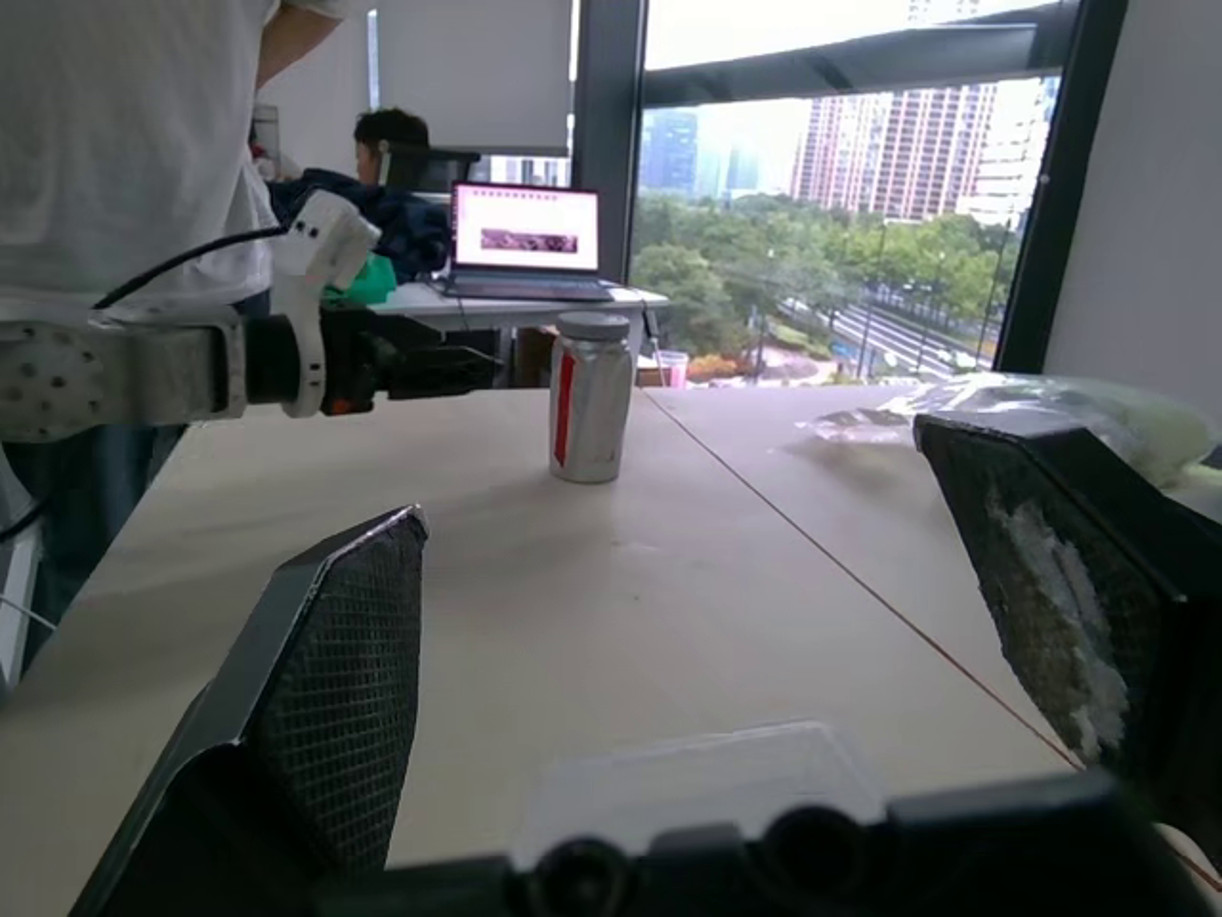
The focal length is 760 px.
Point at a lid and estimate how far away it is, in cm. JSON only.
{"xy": [587, 325], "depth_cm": 49.7}
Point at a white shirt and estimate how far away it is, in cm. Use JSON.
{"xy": [73, 195], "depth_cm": 81.3}
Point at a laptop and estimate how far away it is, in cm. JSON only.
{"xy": [524, 239], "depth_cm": 169.8}
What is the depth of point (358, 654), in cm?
7.8
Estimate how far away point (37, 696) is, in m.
0.293
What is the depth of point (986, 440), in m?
0.085
